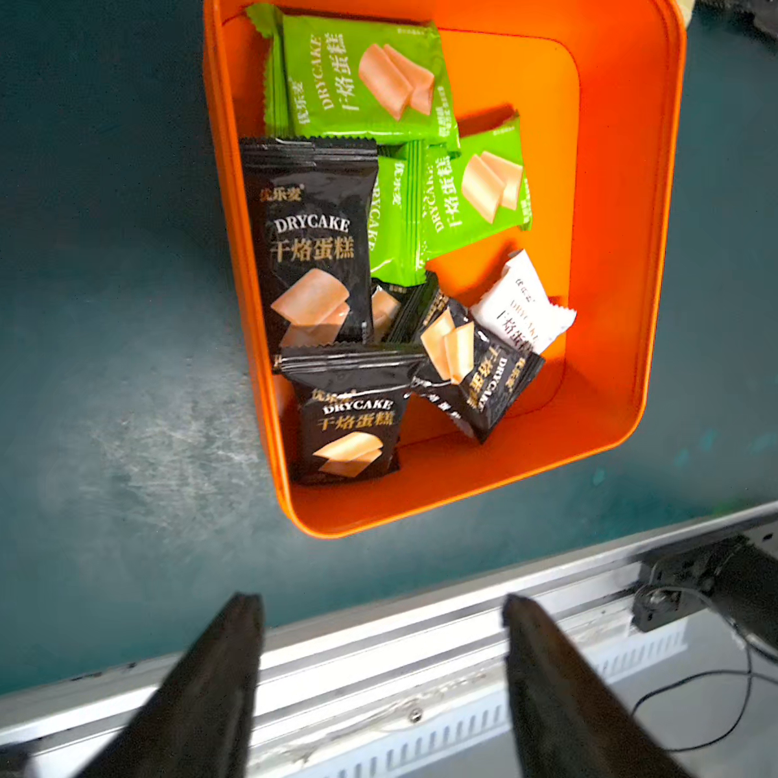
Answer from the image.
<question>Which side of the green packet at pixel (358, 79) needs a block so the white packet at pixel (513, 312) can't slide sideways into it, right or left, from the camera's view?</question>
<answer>right</answer>
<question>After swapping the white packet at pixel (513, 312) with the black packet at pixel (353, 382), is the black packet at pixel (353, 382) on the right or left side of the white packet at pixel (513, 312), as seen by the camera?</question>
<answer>right</answer>
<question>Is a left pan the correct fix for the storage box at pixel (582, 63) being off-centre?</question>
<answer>no</answer>
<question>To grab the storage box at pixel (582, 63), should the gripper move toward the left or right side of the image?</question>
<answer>right</answer>
